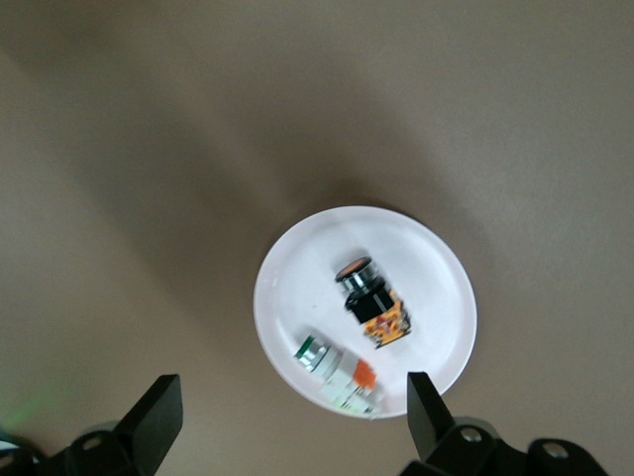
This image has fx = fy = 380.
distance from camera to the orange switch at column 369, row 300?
From where the picture was taken, the orange switch at column 369, row 300 is about 29.8 centimeters away.
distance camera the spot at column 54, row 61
Relative to the camera, the spot at column 54, row 61 sits at a depth of 36.6 centimeters.
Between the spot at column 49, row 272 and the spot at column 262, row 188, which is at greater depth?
Out of the spot at column 49, row 272 and the spot at column 262, row 188, the one further from the camera is the spot at column 49, row 272.
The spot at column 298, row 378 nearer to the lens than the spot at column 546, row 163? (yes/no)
no
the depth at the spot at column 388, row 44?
Seen from the camera, the spot at column 388, row 44 lies at a depth of 28.9 centimeters.
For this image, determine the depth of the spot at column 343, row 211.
The spot at column 343, row 211 is at a depth of 30.7 centimeters.
